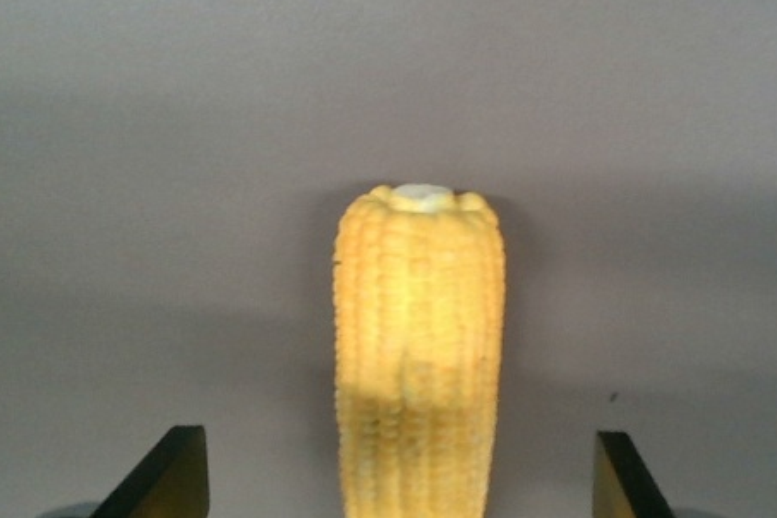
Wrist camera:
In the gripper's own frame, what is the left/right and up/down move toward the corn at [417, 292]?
0.2cm right, 3.4cm up
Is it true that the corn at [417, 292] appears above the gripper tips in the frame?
yes
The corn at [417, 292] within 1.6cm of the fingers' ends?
no
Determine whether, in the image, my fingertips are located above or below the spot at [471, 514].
above
